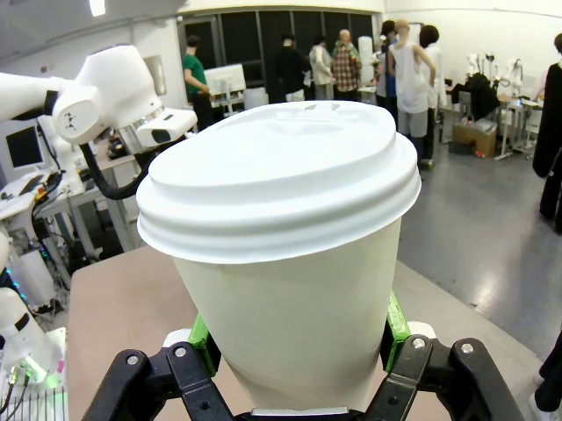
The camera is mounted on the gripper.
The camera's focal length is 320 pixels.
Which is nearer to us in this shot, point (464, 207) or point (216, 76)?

Point (464, 207).

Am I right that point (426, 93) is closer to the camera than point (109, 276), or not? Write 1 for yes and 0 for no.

0

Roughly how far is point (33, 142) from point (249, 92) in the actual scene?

3.35 m.

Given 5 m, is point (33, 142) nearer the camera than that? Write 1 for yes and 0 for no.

1

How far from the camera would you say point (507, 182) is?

3.00 m.

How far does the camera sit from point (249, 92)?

4.75 m.

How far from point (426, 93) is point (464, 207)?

1.13 m.

